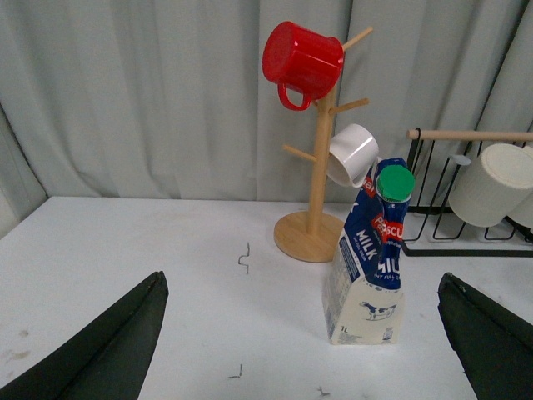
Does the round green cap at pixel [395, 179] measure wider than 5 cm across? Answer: Nope
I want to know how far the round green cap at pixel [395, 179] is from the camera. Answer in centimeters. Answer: 28.2 cm from the camera.
